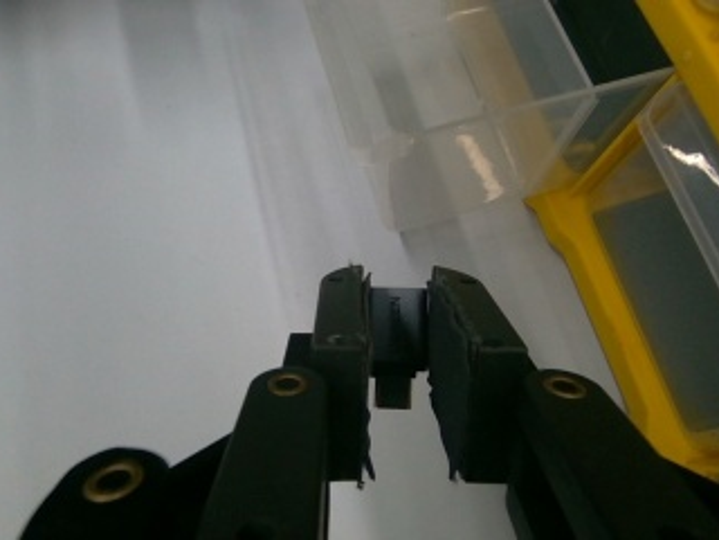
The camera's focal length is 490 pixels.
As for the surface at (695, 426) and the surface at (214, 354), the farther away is the surface at (214, 354).
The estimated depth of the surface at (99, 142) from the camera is 10.5 inches.
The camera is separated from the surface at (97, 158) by 10.3 inches.
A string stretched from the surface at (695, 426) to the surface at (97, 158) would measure 12.1 inches.
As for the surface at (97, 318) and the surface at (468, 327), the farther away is the surface at (97, 318).
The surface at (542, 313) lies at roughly 9.4 inches from the camera.
